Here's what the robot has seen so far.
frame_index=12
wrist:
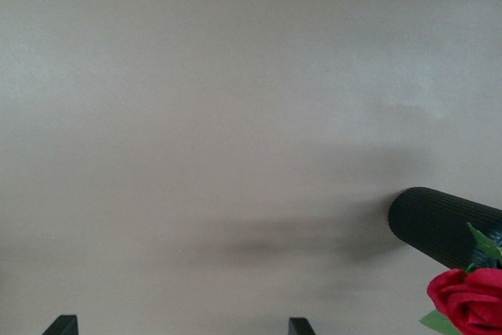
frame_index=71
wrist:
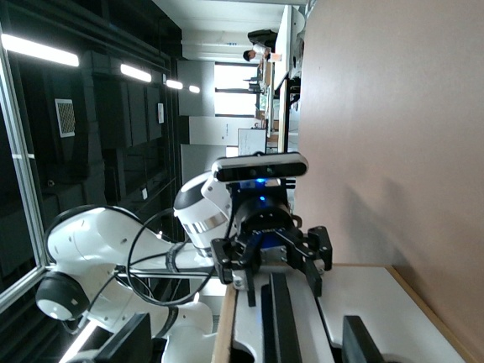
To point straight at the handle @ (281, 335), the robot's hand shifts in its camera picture down.
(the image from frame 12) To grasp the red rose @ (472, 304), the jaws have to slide right.
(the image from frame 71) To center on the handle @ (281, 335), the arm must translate right.
